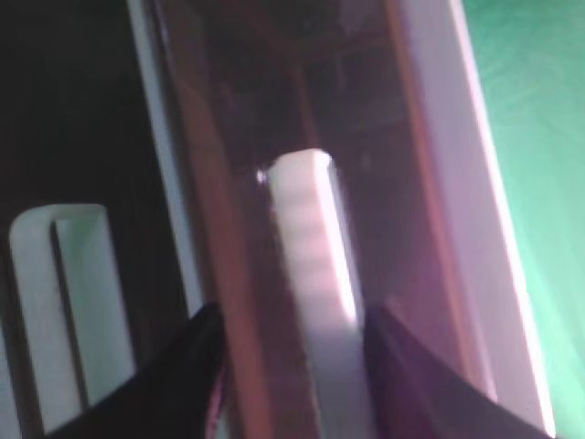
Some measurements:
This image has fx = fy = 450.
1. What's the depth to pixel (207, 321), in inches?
Roughly 4.0 in from the viewpoint.
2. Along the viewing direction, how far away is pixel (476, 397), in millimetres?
The depth is 76 mm.
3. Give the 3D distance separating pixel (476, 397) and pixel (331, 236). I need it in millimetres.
Roughly 45 mm in a straight line.
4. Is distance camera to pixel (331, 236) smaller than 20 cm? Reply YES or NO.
YES
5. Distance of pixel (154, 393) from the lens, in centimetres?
Approximately 7.5 cm.
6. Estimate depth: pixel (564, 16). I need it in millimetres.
Approximately 336 mm.
